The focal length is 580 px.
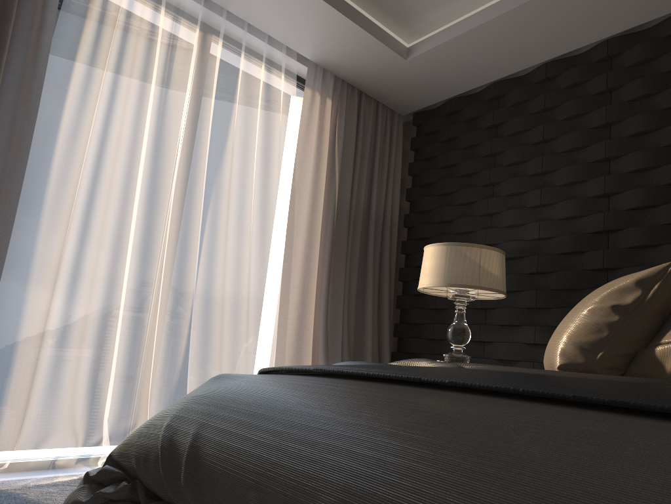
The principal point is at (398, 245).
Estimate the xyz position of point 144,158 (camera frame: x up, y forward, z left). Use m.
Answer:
(0.43, 2.86, 1.26)

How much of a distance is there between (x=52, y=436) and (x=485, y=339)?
7.39 feet

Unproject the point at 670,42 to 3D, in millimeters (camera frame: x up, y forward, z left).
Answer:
(1040, 2952, -1393)

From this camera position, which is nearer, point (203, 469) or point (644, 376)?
point (203, 469)

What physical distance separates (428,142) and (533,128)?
0.96 meters

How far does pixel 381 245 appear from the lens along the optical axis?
4205mm

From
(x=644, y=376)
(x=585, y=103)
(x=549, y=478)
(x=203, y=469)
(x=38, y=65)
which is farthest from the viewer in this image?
(x=585, y=103)

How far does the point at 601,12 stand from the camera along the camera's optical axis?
3.00m

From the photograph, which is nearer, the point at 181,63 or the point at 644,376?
the point at 644,376

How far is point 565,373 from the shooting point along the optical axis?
59.4 inches

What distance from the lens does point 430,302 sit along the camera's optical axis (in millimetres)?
3863

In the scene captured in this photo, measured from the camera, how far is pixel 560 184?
3272mm

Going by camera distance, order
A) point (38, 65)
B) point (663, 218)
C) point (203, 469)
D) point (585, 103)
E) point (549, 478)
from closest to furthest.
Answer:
point (549, 478) → point (203, 469) → point (38, 65) → point (663, 218) → point (585, 103)

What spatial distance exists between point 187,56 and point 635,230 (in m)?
2.50

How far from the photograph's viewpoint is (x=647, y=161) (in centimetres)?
289

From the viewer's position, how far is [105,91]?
2.81 meters

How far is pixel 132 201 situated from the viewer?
9.15 ft

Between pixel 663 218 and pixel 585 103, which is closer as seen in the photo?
pixel 663 218

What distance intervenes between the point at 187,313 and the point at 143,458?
1.76 metres

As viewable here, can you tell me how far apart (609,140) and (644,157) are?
237mm

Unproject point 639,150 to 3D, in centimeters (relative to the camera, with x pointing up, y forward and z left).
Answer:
(49, 293, -122)

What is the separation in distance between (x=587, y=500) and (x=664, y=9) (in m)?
2.99

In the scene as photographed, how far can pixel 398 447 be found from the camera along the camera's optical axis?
31.6 inches
